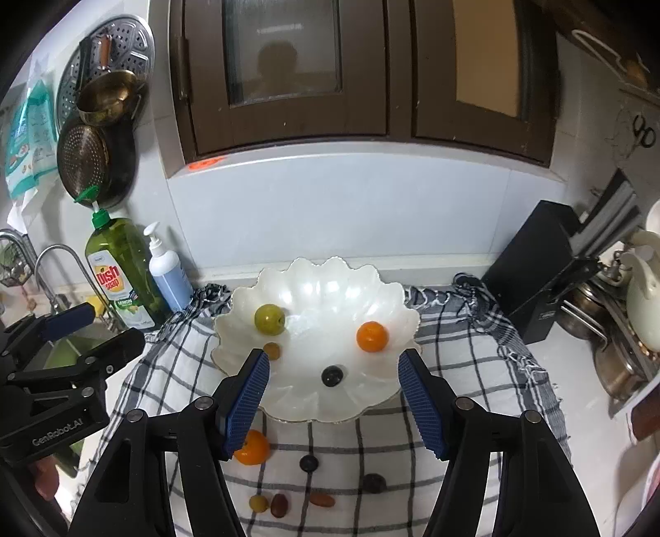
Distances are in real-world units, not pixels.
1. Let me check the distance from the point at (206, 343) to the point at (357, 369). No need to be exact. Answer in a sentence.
They're about 25 centimeters apart.
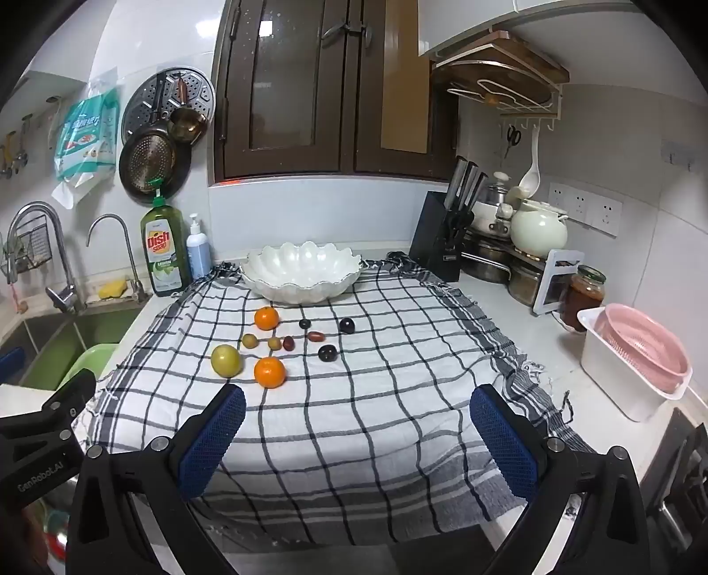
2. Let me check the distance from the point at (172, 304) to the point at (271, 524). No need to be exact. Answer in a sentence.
They're about 51 centimeters apart.
